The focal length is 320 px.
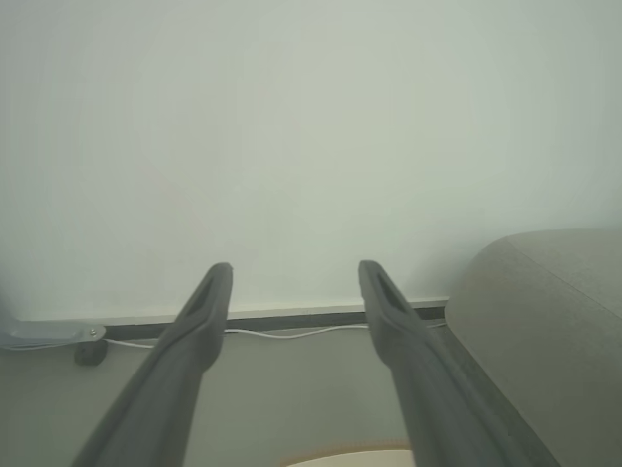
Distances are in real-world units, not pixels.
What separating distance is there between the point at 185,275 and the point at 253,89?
400mm

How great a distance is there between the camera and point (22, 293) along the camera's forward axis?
60.9cm

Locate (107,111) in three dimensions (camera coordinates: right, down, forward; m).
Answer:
(-0.322, -0.195, 0.492)

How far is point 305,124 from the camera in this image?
1.871 ft

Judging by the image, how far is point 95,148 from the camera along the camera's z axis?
0.513 metres

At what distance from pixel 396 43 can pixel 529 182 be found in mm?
458

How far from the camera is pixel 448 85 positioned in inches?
23.17

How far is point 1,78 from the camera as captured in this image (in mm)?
436

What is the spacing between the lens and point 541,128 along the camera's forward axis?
669 mm

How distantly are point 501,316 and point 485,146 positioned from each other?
1.136 ft

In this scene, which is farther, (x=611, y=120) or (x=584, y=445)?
(x=611, y=120)

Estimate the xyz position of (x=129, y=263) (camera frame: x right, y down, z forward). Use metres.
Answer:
(-0.370, 0.060, 0.629)

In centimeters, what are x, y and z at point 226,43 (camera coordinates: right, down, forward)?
(-12.9, -29.2, 48.7)

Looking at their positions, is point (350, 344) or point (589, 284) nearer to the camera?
point (589, 284)

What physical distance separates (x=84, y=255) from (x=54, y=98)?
0.287 meters

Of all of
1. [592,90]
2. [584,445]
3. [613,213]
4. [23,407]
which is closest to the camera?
[584,445]

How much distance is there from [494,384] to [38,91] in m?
0.916

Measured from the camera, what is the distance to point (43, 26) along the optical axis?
1.385ft

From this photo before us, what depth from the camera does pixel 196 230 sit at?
0.626m

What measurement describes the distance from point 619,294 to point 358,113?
1.591ft

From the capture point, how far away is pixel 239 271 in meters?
0.694

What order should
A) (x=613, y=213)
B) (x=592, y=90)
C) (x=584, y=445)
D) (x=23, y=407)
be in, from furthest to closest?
1. (x=613, y=213)
2. (x=592, y=90)
3. (x=23, y=407)
4. (x=584, y=445)

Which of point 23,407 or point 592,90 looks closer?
point 23,407
